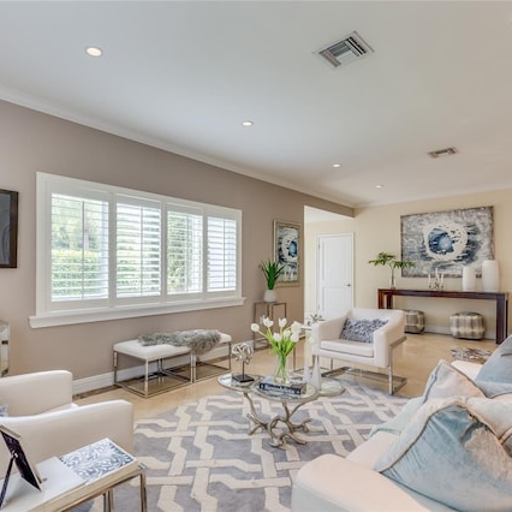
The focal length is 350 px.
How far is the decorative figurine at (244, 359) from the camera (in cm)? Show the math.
Edges: (242, 342), (243, 383)
Physical size ≈ 30.9 cm
Apparent size = √((243 − 242)² + (383 − 342)²) = 41 px
Distance = focal length × physical size ÷ apparent size = 350 × 30.9 ÷ 41 = 263.8 cm
